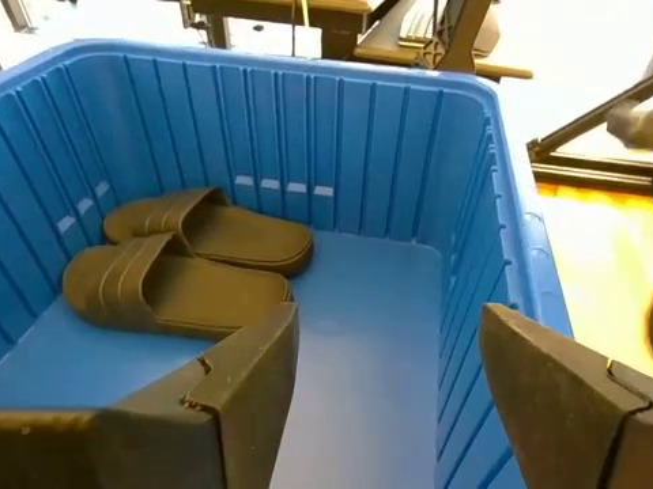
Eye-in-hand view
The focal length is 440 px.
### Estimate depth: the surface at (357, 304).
17.7 inches

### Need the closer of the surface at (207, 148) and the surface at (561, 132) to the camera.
The surface at (207, 148)

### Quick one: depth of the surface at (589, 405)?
2.5 inches

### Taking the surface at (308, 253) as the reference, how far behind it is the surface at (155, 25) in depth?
86.7 inches

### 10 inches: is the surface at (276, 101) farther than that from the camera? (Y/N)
Y

